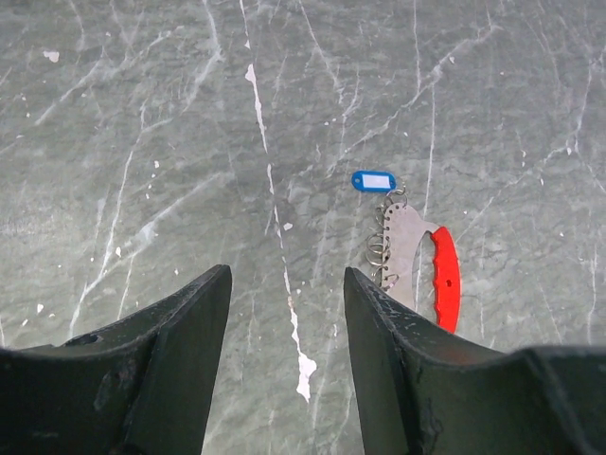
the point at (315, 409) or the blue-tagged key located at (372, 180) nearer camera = the point at (315, 409)
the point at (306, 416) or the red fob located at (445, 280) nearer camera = the point at (306, 416)
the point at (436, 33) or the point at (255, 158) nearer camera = the point at (255, 158)
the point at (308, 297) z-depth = 0.332 metres
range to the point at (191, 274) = 0.310 metres
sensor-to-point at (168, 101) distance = 0.346 metres
